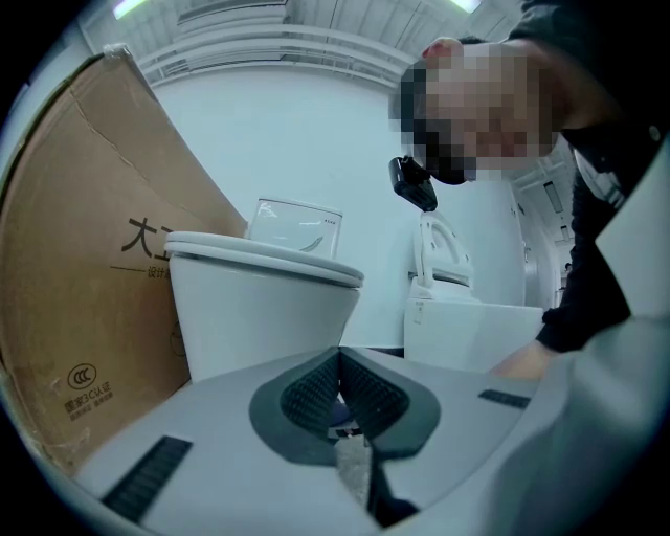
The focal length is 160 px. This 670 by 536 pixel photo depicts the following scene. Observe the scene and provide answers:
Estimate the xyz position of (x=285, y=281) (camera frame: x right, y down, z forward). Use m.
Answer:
(-0.049, 0.011, 0.147)

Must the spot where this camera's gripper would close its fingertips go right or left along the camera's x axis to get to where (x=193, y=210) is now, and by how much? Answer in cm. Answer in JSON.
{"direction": "left", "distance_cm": 39.7}

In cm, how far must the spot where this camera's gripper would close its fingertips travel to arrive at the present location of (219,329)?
12.7

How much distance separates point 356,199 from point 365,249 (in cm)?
31.2

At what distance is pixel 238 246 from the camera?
0.121m

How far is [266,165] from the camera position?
2.607 ft

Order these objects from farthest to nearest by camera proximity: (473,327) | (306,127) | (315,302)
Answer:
(306,127), (473,327), (315,302)

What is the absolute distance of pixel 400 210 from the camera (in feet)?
3.145

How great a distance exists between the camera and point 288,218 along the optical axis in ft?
1.930

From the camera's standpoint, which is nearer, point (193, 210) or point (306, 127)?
point (193, 210)

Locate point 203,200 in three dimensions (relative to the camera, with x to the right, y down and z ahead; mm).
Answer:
(-386, -202, 358)

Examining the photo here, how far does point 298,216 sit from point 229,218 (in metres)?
0.279

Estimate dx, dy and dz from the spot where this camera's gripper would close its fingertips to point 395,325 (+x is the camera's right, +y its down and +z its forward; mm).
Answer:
(344, 280, 777)

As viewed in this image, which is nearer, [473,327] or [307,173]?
[473,327]

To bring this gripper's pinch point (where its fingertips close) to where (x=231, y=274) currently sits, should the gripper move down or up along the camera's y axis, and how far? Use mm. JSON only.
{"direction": "up", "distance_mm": 49}

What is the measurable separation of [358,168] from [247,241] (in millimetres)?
1047

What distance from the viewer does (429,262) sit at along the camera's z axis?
28.17 inches

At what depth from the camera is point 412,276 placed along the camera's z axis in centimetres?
92.3

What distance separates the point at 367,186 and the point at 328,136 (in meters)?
0.475

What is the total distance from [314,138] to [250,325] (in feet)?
3.924

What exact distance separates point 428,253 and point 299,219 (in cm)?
63.1

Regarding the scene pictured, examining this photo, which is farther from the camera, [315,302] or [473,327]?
[473,327]

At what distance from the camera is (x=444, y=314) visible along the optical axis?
0.549m

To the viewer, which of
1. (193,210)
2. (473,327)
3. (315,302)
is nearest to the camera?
(315,302)

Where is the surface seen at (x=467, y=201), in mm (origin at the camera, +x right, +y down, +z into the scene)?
(1236, -646, 1173)

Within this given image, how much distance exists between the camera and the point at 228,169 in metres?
0.742

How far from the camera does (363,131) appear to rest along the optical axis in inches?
38.51
